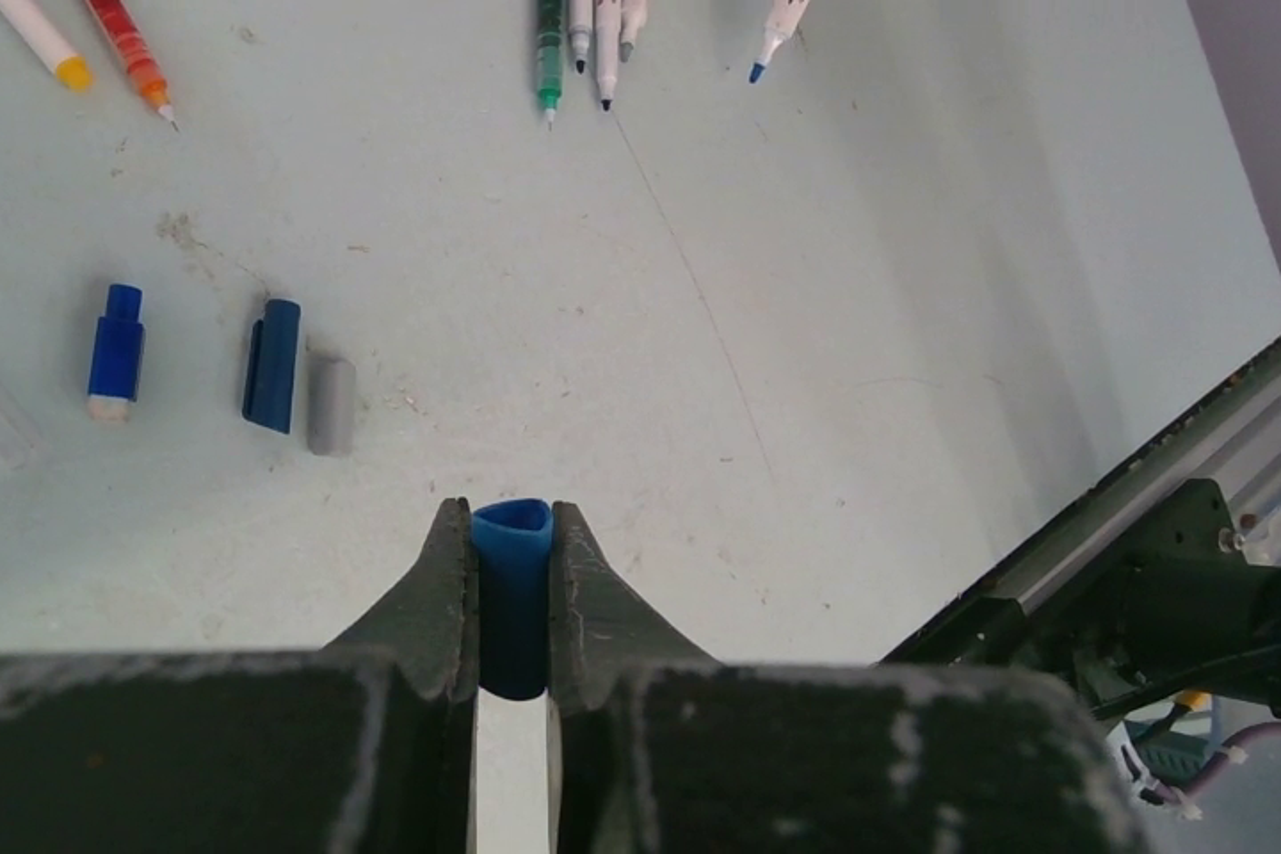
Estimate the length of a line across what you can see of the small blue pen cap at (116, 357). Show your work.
Real size ≈ 4.0 cm
Edge pixels: (107, 421), (127, 285)
Size in the image = sqrt((127 - 107)^2 + (421 - 285)^2) = 137 px
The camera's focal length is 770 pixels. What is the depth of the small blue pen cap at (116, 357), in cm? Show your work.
Distance = focal length * real size / size in the image = 770 * 4.0 / 137 = 22.5 cm
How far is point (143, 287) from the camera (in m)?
0.23
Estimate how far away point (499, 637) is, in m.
0.11
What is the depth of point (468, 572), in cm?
10.6
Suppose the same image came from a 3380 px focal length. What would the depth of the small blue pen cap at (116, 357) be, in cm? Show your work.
Distance = focal length * real size / size in the image = 3380 * 4.0 / 137 = 98.7 cm
